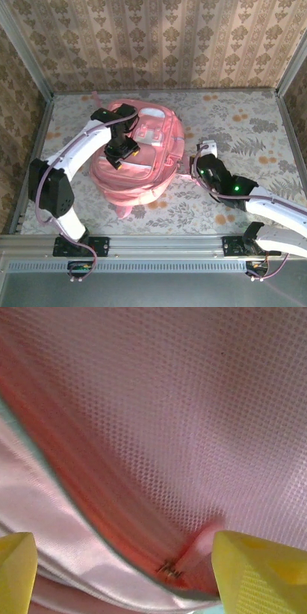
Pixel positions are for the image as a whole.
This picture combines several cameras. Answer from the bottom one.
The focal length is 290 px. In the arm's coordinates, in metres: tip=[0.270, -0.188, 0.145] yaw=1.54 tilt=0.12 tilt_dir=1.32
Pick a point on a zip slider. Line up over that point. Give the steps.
Zip slider: pixel (170, 571)
Where the gripper would land: (115, 494)
Gap right in the image ≈ 0.024 m
Gap up in the image ≈ -0.048 m
Image right, in the arm's axes = (cos(yaw), sin(yaw)) = (cos(1.54), sin(1.54)) = (0.031, 1.000)
Image up, in the arm's axes = (-sin(yaw), cos(yaw)) = (-1.000, 0.031)
Move = gap right × image right + gap up × image up = 0.024 × (0.031, 1.000) + (-0.048) × (-1.000, 0.031) = (0.049, 0.023) m
New position = tip + move = (0.270, -0.188) + (0.049, 0.023) = (0.319, -0.165) m
Length of the move = √(0.049² + 0.023²) = 0.054 m
Lined up before moving (within 0.02 m)? 0.054 ≥ 0.02, so no
